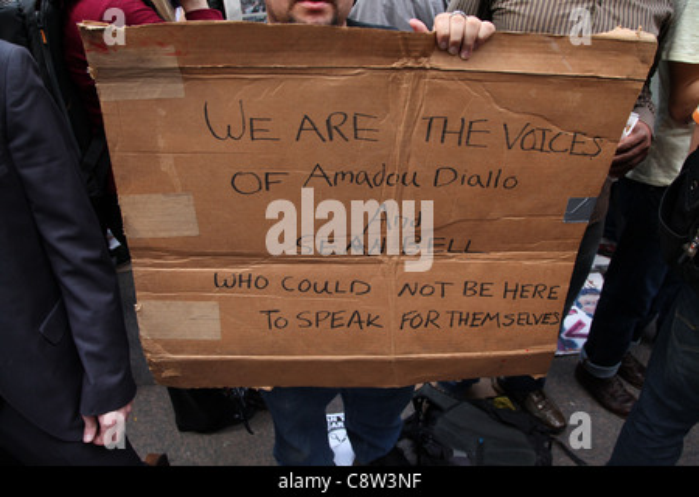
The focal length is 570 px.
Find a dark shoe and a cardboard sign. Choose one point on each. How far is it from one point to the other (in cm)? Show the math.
Dark shoe: pixel (538, 407), depth ≈ 178.6 cm
Cardboard sign: pixel (353, 194), depth ≈ 91.8 cm
Difference in the image plane ≈ 82.9 cm
Depth difference = 178.6 - 91.8 = 86.8 cm
Total distance = √(difference in the image plane² + depth difference²) = √(82.9² + 86.8²) = 120.0 cm
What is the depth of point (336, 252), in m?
0.953
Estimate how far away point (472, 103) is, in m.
0.876
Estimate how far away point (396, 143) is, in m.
0.895
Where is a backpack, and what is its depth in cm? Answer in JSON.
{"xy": [472, 432], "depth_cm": 161.0}
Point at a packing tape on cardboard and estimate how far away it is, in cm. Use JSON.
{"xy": [139, 73], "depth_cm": 84.0}
